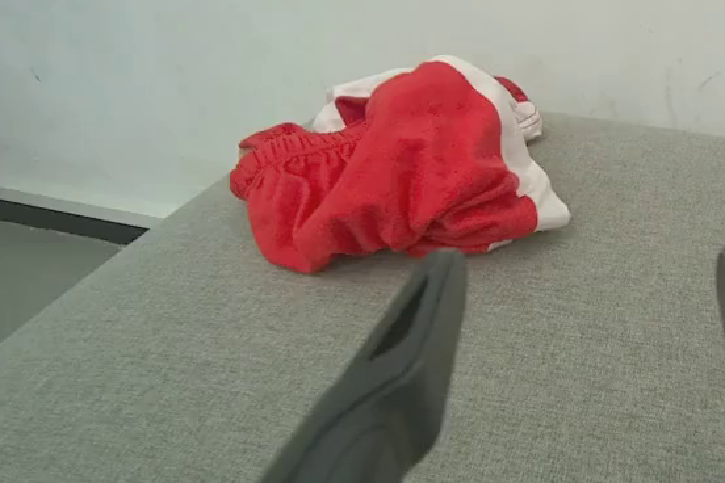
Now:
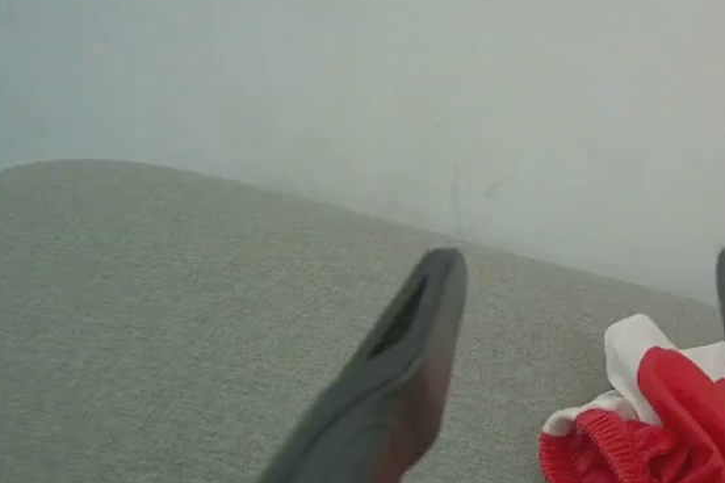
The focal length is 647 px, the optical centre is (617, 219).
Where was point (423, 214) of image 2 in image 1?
[642, 114]
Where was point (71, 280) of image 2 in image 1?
hidden
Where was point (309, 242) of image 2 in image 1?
[563, 139]
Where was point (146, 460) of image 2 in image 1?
[494, 299]
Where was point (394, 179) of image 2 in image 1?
[612, 87]
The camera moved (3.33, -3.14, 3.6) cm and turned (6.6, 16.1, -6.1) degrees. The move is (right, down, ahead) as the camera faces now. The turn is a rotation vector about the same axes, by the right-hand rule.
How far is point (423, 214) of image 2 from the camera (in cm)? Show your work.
Match in image 1: (642, 114)
Lens distortion: small
With the camera's turn undone = (642, 114) rotated by (-6.6, -16.1, 6.1) degrees = (465, 181)
Disparity in x = 465 − 423 = 42 px
Pixels from centre = 465 − 617 = -152 px
Depth = (focal length × move right − pixels from centre × move ahead) ÷ disparity = (647 × 3.33 − (-152) × 3.6) ÷ 42 = (2154.51 − (-547.2)) ÷ 42 = 2701.71 ÷ 42 = 64.3 cm
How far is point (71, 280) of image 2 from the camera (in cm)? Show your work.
Match in image 1: hidden, so can't triangulate
Estimated depth ≈ 33.5 cm
